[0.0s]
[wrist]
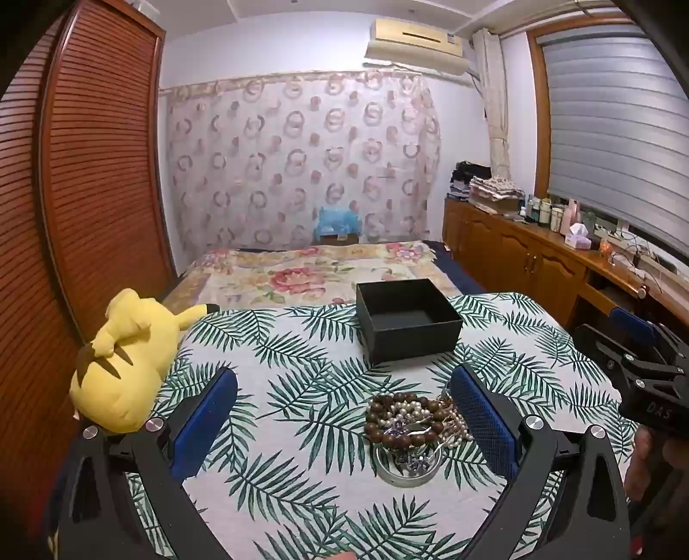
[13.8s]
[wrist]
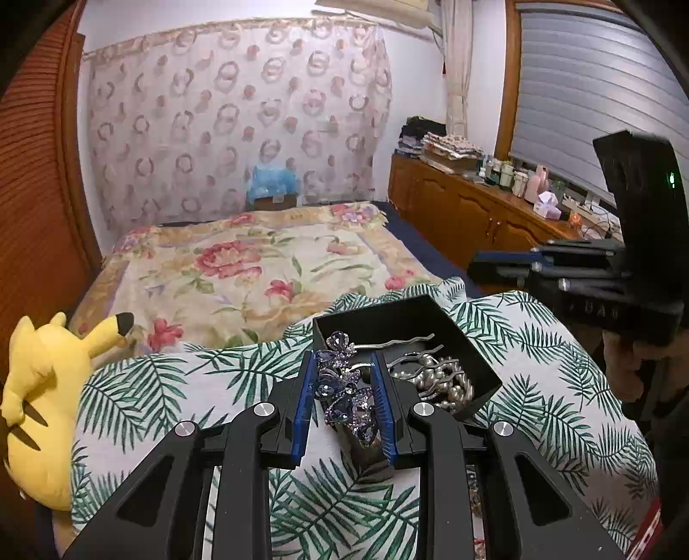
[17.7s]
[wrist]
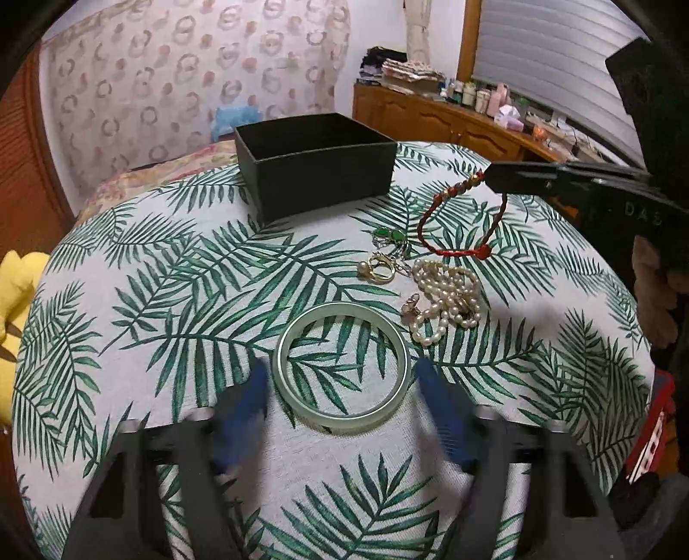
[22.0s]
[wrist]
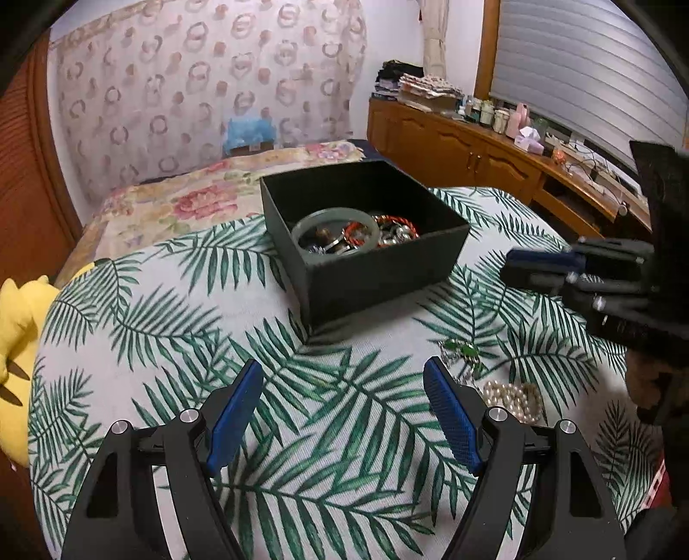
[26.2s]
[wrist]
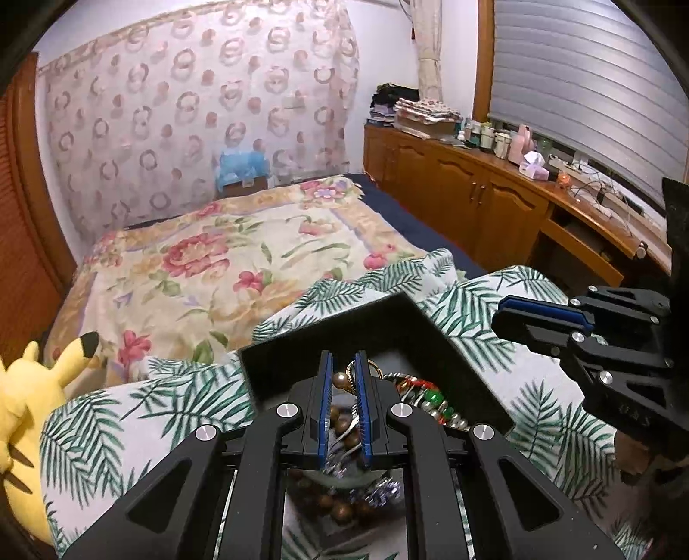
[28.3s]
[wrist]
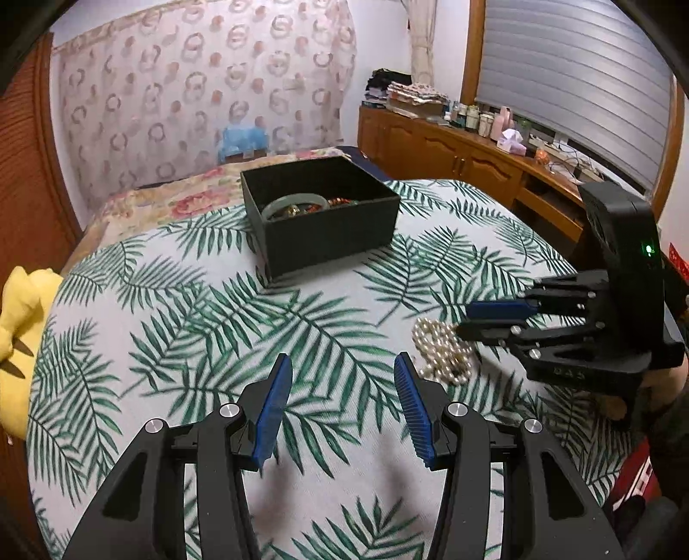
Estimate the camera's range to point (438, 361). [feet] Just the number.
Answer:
0.6
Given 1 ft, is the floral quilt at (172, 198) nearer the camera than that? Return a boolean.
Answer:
False
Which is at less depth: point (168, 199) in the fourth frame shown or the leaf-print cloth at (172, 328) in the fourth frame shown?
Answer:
leaf-print cloth at (172, 328) in the fourth frame shown
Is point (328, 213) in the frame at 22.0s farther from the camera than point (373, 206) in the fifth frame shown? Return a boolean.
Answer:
False
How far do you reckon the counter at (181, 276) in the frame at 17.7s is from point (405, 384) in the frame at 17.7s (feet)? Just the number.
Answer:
0.5
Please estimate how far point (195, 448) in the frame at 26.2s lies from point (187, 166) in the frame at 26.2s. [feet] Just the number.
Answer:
6.3
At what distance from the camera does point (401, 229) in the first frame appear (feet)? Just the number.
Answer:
7.4
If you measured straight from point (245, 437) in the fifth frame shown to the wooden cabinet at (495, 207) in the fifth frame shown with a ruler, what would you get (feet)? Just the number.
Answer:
4.5
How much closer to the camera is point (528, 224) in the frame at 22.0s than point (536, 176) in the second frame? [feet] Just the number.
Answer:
2.6
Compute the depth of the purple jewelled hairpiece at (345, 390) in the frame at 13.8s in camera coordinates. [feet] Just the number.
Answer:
0.4
